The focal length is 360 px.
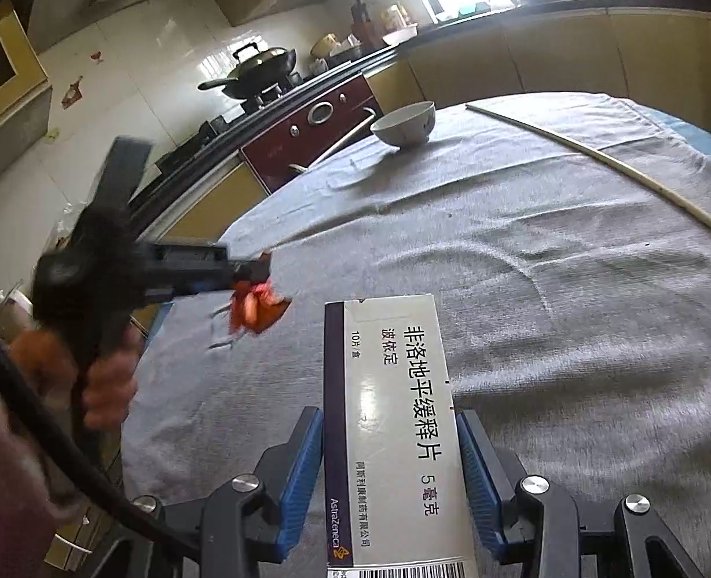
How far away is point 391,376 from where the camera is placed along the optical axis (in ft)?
0.393

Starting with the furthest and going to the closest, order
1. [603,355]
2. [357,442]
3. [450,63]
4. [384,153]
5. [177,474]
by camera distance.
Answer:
[450,63]
[384,153]
[177,474]
[603,355]
[357,442]

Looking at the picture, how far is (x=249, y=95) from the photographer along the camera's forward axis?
1075 millimetres

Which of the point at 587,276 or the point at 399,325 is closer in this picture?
the point at 399,325

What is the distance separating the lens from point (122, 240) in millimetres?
165

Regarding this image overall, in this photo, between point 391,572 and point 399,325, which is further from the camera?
point 399,325

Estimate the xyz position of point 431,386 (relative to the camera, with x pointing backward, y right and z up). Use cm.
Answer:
(-11.5, 2.5, -3.3)

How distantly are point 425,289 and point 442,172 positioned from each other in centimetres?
22.2

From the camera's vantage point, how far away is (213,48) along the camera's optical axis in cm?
119.4

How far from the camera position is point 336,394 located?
11.9 centimetres

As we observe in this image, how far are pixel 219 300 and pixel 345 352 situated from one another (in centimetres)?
39.4

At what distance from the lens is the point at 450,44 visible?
3.722 feet

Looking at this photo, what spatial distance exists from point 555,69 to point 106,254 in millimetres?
1434

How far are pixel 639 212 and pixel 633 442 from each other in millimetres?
198

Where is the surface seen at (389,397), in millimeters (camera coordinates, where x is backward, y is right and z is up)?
(-115, 11, -36)

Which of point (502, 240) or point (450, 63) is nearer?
point (502, 240)

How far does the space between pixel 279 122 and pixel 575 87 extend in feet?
3.467

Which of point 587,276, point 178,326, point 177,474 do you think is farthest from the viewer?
point 178,326

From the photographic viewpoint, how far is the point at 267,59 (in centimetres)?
102.5

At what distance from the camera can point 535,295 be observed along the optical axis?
0.219 m

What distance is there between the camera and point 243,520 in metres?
0.062

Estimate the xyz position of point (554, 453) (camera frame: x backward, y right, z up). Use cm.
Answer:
(-14.0, 9.7, -7.9)

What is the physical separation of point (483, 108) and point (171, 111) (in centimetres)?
112.6
